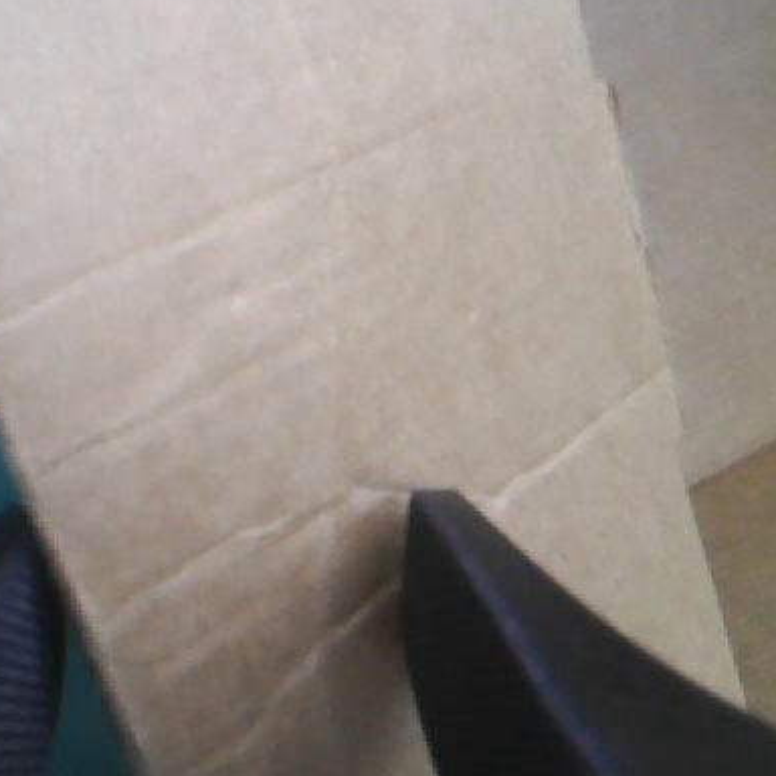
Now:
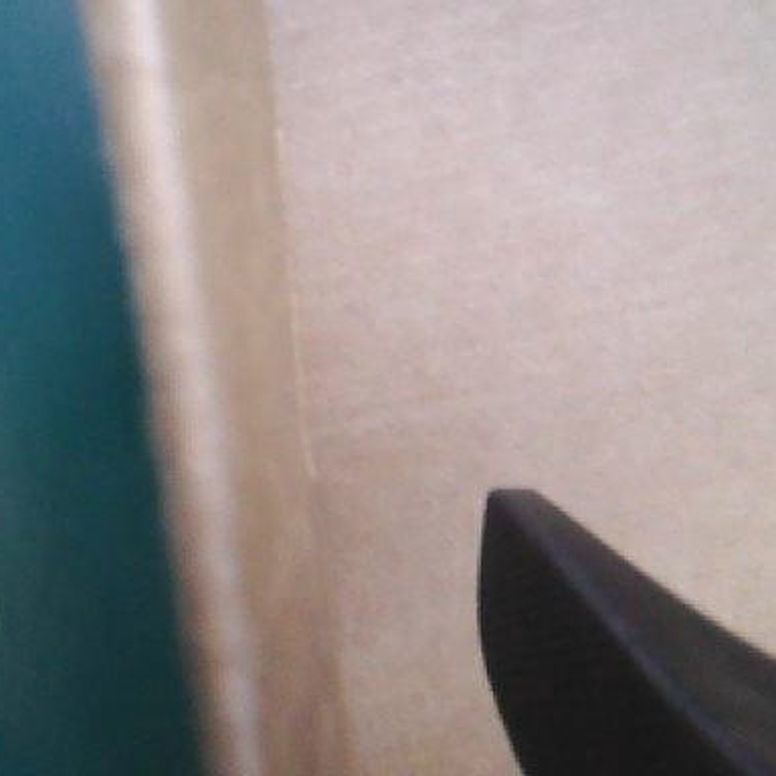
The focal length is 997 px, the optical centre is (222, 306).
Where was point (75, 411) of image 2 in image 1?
out of view
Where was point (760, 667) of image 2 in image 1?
on the gripper
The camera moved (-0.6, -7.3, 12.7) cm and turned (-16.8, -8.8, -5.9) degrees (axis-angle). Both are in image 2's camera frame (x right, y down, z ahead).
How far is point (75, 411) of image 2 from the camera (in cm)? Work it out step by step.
Same point in image 1: out of view, so can't triangulate
Depth by eye ≈ 16.9 cm
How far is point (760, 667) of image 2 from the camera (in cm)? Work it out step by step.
Same point in image 1: it moves with the camera, so can't triangulate
Depth by eye ≈ 7.8 cm
